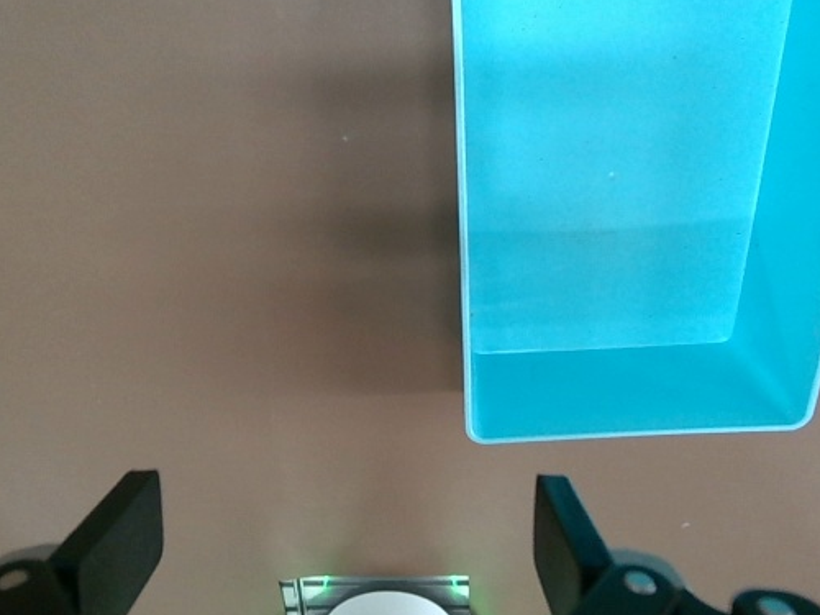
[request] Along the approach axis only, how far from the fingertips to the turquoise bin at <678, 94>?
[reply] 29cm.
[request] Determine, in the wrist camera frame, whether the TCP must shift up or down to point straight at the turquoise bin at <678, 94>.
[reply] Up.
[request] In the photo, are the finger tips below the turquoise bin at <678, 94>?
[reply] Yes.
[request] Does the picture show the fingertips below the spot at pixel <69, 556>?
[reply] No.
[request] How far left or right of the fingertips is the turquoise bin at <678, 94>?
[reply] Right by 21cm.
